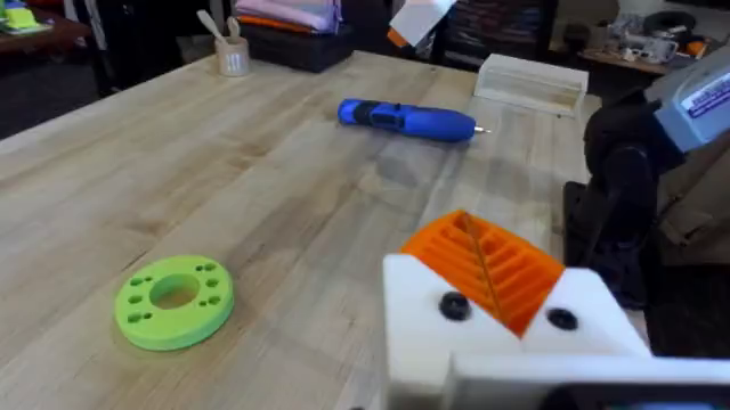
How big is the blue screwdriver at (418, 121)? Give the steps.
True size ≈ 23.2 cm
Edge pixels: (338, 110), (483, 131)
Size in pixels = √((483 − 338)² + (131 − 110)²) = 147 px
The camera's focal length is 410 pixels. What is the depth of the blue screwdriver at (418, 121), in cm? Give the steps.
Distance from the camera = focal length × true size ÷ size in pixels = 410 × 23.2 ÷ 147 = 64.7 cm
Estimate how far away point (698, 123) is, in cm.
34.0
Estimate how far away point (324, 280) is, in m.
0.382
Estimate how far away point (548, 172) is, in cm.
57.2
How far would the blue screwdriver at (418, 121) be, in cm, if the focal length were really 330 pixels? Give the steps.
Distance from the camera = focal length × true size ÷ size in pixels = 330 × 23.2 ÷ 147 = 52.1 cm
